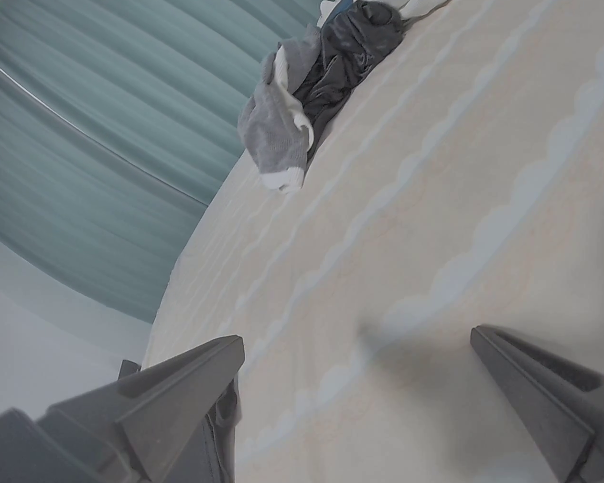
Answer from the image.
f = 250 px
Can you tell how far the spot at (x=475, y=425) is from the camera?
60 millimeters.
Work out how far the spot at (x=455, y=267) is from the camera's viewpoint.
93 millimeters.
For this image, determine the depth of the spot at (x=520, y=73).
89 millimeters.
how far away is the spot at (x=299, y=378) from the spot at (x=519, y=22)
300 millimeters.
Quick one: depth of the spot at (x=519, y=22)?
94 millimeters.
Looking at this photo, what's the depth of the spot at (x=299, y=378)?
150 millimeters.
